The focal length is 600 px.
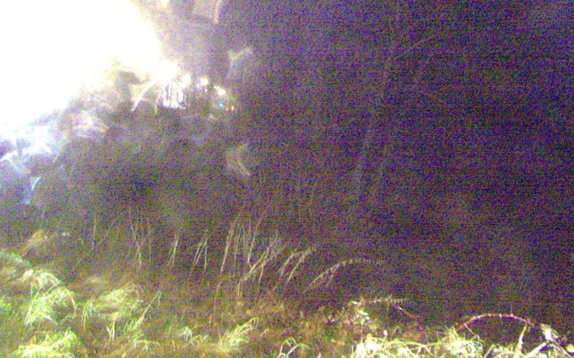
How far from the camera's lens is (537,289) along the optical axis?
2283 centimetres

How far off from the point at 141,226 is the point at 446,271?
1134 cm

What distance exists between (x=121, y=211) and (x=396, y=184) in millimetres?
13461

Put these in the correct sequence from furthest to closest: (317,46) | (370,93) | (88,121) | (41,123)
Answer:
(317,46), (41,123), (88,121), (370,93)

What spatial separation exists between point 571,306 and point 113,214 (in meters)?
17.0

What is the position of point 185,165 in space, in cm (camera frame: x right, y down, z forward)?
(-579, -75, 3374)

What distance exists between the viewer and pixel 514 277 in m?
23.3

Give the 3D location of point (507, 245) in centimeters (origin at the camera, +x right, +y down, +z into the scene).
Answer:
(1072, 306, 3162)

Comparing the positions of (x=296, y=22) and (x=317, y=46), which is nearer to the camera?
(x=317, y=46)

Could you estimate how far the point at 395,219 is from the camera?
26.2 meters

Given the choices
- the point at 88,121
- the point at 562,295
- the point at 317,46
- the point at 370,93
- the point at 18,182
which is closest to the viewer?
the point at 18,182

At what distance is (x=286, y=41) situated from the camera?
252ft

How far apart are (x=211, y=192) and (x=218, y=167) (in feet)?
5.17

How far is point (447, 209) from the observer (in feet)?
90.8

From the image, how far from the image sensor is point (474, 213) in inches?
1180

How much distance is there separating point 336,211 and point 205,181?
836 centimetres

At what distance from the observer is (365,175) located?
29539mm

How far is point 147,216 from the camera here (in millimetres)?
25626

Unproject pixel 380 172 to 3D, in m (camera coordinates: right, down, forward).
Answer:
(4.07, -0.31, 27.32)

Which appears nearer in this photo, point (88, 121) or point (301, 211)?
point (301, 211)

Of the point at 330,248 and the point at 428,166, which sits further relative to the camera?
the point at 428,166

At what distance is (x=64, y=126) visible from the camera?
95.1 feet

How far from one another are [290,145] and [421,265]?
23.0ft
